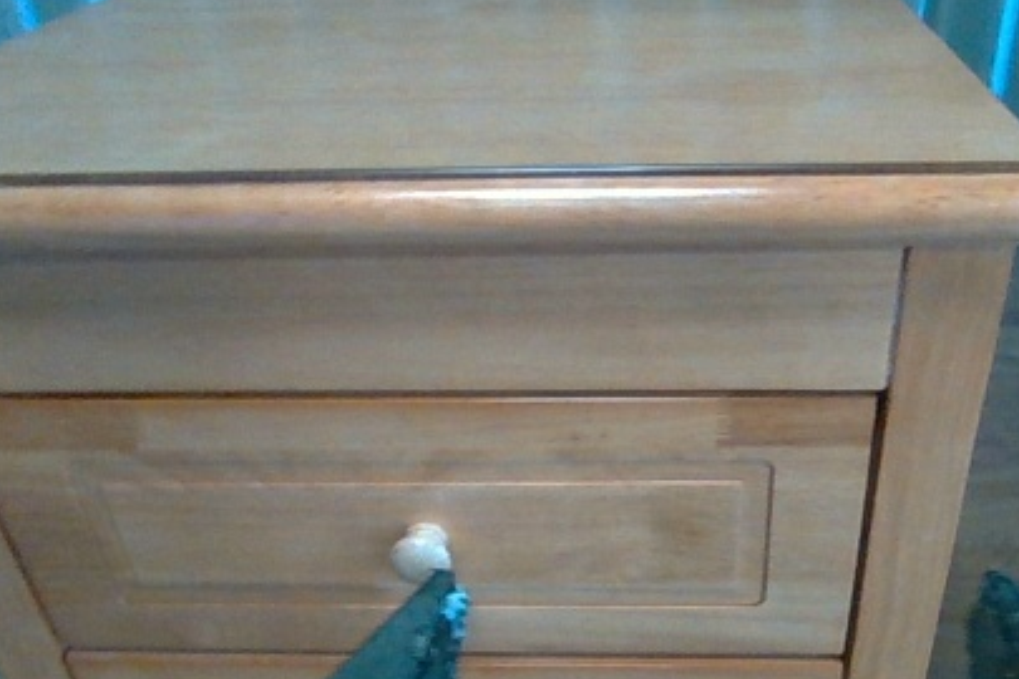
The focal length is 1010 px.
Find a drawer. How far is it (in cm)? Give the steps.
Position in the image: (620, 524)
Endpoints: (3, 526), (859, 526)
Span in the image = 859 − 3 = 856 px
Actual span ≈ 37.1 cm
Depth = focal length × actual span ÷ span in the image = 1010 × 37.1 ÷ 856 = 43.8 cm
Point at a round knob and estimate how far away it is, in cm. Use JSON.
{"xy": [423, 546], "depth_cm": 41.1}
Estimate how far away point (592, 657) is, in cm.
47.2
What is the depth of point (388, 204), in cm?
33.2
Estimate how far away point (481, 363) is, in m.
0.379
